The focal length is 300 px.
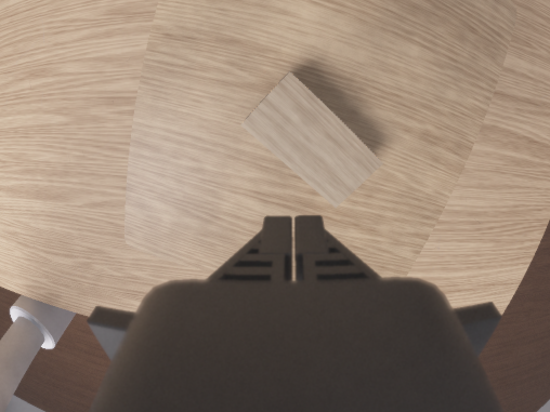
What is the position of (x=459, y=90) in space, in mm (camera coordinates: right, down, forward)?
(142, -88, 192)

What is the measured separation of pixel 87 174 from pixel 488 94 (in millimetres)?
350

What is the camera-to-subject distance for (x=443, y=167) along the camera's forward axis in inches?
8.70

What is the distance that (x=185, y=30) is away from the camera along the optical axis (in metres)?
0.183

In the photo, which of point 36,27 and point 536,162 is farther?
point 536,162

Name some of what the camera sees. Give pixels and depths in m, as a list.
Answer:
- block (311, 140): 0.192 m

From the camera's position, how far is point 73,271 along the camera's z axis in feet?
0.955

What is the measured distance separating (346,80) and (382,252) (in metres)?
0.152

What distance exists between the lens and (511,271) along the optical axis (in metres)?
0.272

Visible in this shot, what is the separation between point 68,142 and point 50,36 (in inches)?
3.81

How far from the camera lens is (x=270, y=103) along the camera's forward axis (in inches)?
7.17

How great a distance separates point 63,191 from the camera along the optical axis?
0.246 meters

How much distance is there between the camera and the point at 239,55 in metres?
0.191

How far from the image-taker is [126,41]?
0.186 m

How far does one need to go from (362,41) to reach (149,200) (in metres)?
0.209

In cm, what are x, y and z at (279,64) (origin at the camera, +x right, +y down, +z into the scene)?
(0.3, -9.7, 19.3)
